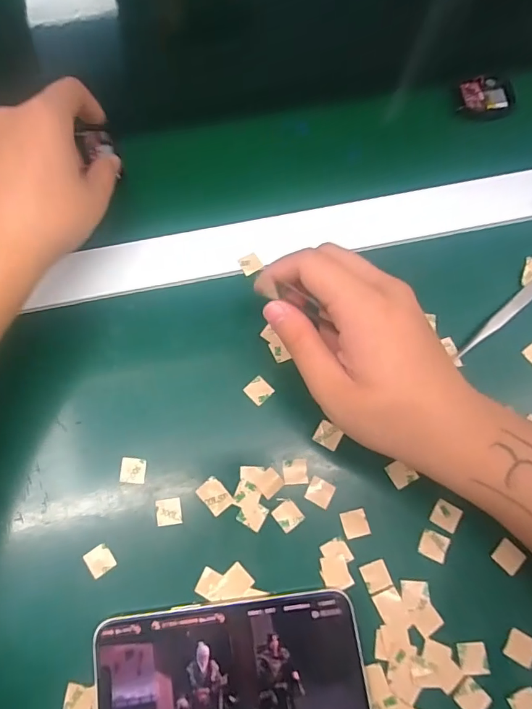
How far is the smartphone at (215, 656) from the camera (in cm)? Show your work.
Edges: (93, 649), (360, 649)
True size across the line of sight: about 14.6 cm
Size in pixels = 360 - 93 = 267 px
Focal length: about 450 px
Depth = focal length * true size / size in pixels = 450 * 14.6 / 267 = 24.6 cm
